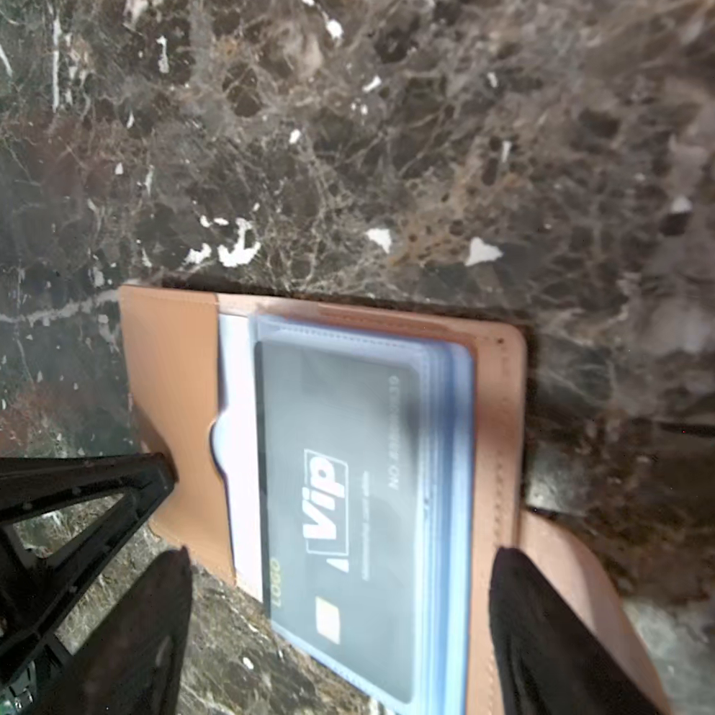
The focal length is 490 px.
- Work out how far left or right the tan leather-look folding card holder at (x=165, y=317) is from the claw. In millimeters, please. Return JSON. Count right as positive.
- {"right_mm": -67}
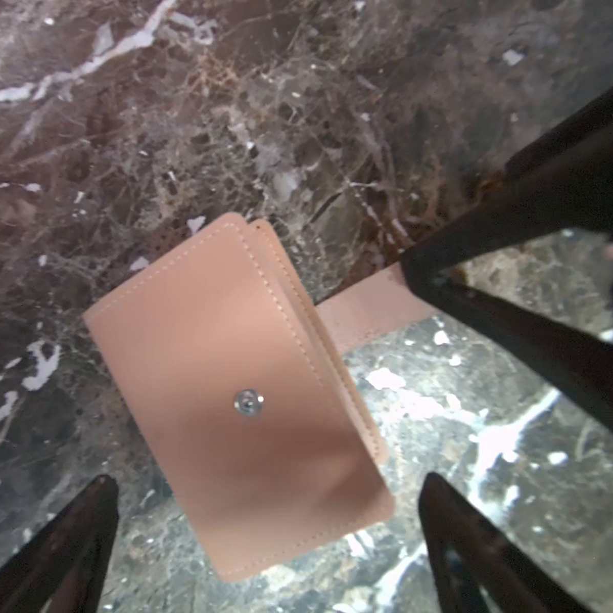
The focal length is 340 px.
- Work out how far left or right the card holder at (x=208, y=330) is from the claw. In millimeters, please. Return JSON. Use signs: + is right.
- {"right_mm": -19}
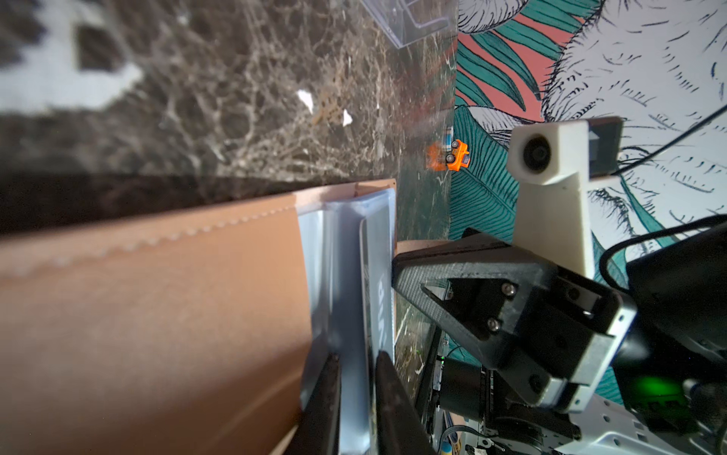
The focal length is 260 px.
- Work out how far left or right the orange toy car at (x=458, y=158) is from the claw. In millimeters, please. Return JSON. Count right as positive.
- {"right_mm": 166}
